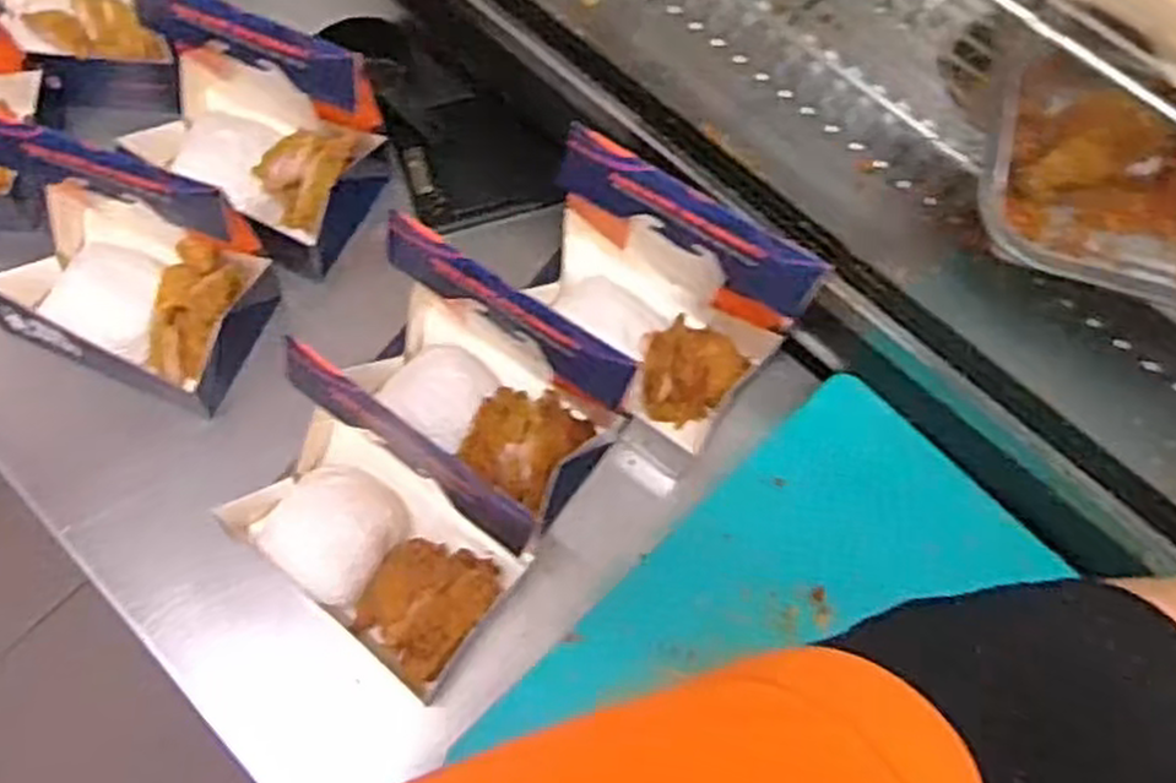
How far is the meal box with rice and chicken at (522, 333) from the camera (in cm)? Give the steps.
Edge pixels: (388, 220), (629, 383)
Physical size ≈ 18.6 cm
Size in pixels = √((629 − 388)² + (383 − 220)²) = 291 px
Focal length ≈ 950 px
Depth = focal length × physical size / size in pixels = 950 × 18.6 / 291 = 60.7 cm
